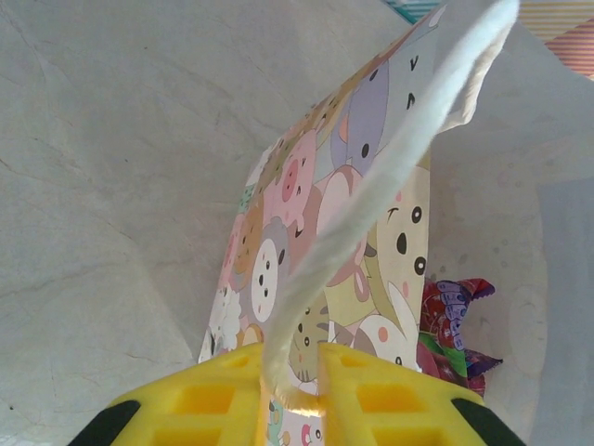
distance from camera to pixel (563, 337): 200 mm
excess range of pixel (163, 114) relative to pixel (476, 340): 96 mm
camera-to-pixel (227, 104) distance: 370 mm
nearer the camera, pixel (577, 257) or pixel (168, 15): pixel (577, 257)
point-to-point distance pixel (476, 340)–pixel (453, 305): 71 mm
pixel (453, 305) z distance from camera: 198 mm
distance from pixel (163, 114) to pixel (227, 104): 65 mm
